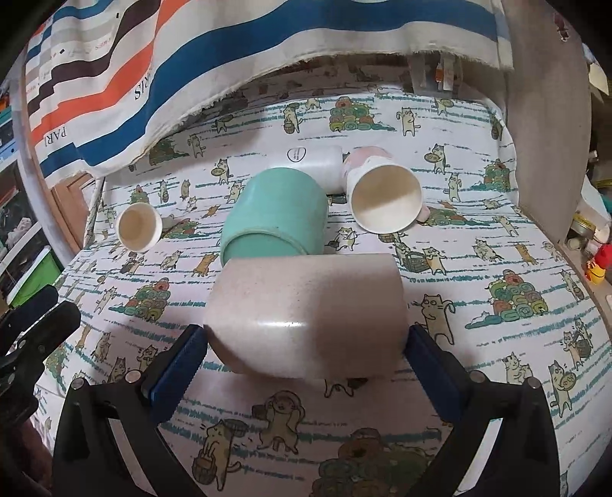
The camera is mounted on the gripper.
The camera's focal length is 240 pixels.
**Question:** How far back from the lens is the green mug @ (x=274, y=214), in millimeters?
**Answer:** I'd estimate 162 millimeters.

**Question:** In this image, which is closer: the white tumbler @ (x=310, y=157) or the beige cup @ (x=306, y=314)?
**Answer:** The beige cup is closer to the camera.

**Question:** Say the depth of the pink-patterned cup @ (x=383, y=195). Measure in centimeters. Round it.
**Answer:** It's 27 centimeters away.

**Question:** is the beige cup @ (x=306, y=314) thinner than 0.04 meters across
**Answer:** No.

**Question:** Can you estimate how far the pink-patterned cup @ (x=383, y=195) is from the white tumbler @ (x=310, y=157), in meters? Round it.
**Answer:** Best guess: 0.12 meters.

